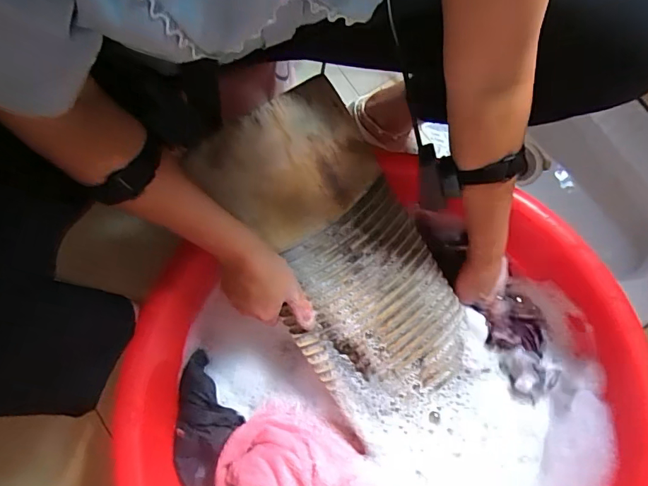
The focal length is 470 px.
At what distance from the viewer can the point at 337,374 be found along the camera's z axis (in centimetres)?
54.6

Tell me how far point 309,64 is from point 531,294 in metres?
0.523

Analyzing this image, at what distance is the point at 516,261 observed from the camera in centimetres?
62.4

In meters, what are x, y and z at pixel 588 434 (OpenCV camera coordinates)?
(0.307, 0.222, 0.536)

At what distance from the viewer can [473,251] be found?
529mm

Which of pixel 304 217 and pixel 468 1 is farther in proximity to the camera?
pixel 304 217

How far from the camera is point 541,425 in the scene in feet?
1.841

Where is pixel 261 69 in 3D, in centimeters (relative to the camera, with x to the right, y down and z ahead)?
(-7.9, -22.1, 59.5)

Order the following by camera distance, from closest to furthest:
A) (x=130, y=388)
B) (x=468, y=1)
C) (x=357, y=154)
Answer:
(x=468, y=1) → (x=130, y=388) → (x=357, y=154)

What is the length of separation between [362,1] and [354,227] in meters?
0.282

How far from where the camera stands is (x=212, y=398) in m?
0.556

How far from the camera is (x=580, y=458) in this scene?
0.536 metres

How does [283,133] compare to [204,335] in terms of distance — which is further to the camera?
[204,335]

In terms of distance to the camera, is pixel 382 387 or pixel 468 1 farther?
pixel 382 387

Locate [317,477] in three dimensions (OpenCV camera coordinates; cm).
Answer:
(-0.7, 26.4, 52.3)

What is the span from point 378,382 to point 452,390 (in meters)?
0.096

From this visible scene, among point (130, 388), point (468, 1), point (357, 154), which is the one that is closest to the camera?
point (468, 1)

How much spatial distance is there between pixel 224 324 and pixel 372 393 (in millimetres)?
201

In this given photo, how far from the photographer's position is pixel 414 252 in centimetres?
55.2

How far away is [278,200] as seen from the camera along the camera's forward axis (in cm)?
51.7

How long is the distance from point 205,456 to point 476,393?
1.101 feet

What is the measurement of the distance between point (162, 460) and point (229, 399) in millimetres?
102

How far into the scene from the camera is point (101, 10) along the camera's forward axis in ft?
0.739
